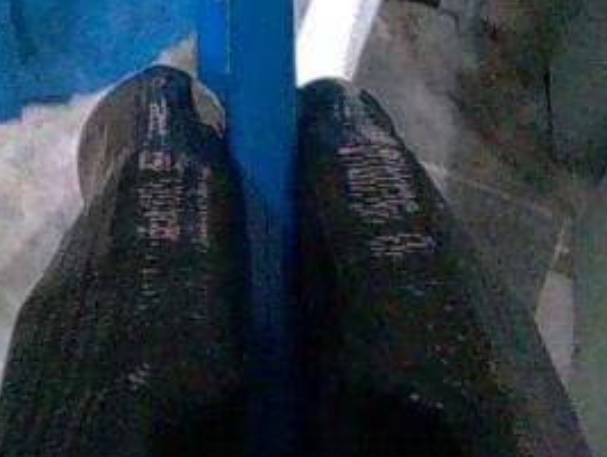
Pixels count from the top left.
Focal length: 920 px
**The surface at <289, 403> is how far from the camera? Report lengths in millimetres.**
73 mm

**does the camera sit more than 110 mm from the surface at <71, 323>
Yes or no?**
No

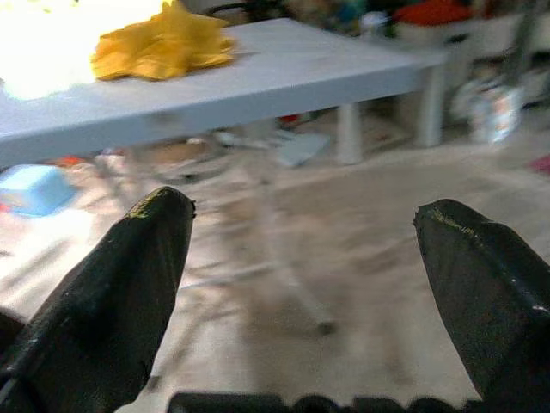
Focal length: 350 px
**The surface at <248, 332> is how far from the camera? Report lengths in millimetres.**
958 mm

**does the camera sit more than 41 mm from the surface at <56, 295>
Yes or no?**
Yes

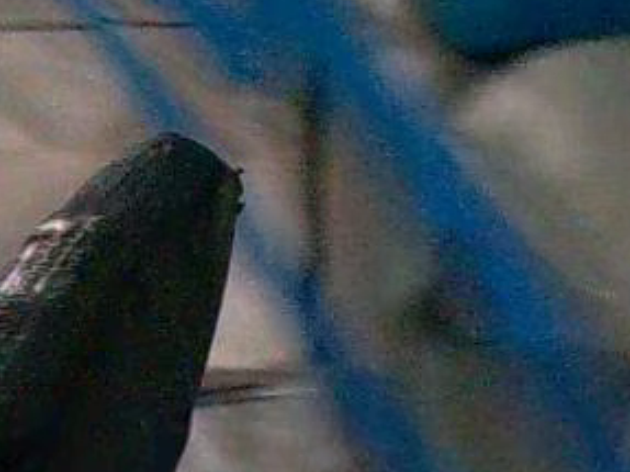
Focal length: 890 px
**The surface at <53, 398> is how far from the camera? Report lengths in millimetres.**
67 mm

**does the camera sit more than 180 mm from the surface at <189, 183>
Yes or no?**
No

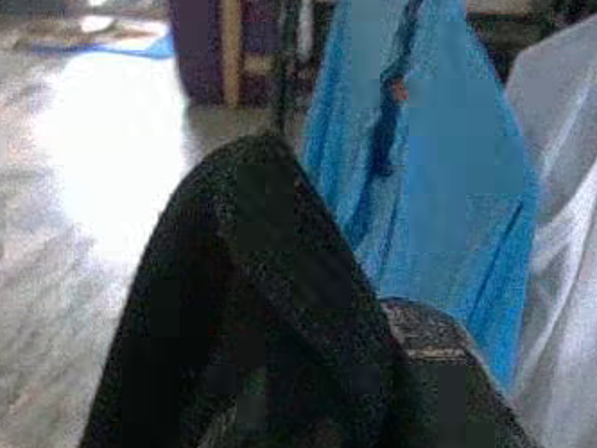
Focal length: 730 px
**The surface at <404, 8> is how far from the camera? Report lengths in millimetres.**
569 mm

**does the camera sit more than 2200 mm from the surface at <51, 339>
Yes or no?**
No

